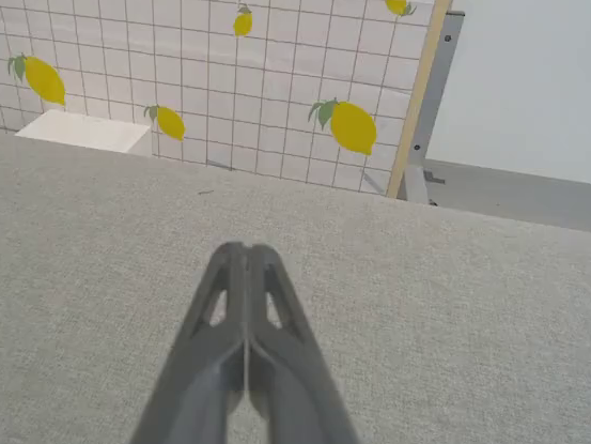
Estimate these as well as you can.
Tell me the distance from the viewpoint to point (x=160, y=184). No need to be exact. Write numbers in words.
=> forty centimetres
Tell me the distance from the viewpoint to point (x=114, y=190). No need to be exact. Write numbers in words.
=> thirty-nine centimetres
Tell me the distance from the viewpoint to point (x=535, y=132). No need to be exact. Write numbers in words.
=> one hundred centimetres
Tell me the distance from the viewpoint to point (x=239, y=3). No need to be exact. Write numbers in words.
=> seventy-nine centimetres
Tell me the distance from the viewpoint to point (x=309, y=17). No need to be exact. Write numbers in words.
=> seventy-eight centimetres
